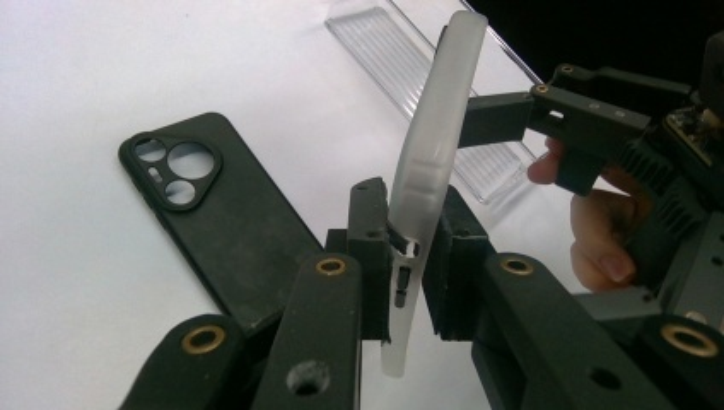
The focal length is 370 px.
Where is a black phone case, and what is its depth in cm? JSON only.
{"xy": [245, 240], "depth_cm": 24.0}
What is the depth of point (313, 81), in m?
0.340
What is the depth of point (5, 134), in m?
0.222
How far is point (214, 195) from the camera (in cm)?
24.5
